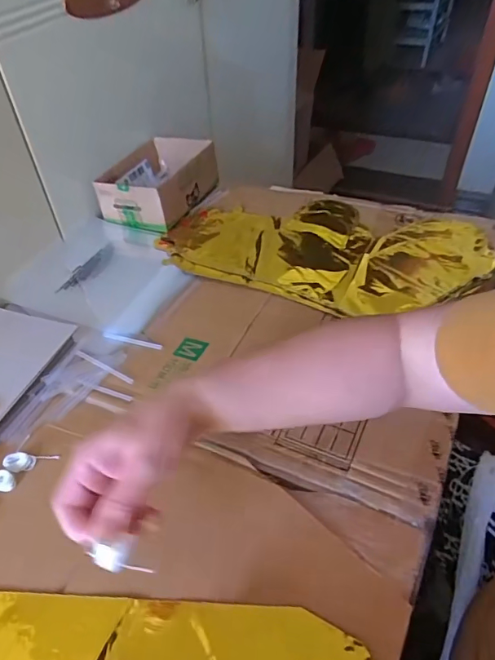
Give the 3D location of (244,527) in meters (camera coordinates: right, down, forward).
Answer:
(-0.003, 0.184, 0.409)

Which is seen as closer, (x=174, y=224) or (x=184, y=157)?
(x=174, y=224)

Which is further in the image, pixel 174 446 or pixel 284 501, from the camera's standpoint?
pixel 284 501

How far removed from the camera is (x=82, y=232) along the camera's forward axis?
780 mm

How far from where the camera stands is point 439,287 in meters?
0.621

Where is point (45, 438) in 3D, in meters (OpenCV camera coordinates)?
(-0.212, 0.114, 0.460)

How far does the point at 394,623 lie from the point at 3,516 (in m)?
0.348

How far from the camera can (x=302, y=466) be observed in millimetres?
433

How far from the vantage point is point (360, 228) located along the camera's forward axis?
749 millimetres

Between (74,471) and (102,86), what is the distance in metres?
1.015

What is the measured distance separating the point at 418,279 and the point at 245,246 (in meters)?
0.246

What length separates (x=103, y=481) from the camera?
0.294 m

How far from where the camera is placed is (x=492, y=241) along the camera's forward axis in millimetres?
717

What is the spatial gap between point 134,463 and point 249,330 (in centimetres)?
30.0

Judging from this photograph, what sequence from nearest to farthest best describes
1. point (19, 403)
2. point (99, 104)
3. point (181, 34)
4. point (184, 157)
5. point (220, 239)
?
point (19, 403)
point (220, 239)
point (184, 157)
point (181, 34)
point (99, 104)

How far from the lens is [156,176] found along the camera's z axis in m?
0.887

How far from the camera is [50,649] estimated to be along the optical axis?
31.3 cm

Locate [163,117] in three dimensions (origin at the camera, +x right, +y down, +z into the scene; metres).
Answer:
(-0.211, -0.516, 1.207)

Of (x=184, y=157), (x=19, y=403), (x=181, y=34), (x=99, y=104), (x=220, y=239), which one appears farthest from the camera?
(x=99, y=104)

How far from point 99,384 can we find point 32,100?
88.0 centimetres

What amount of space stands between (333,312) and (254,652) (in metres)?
0.392

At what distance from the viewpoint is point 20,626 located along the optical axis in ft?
1.053

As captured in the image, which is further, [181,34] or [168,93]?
[168,93]
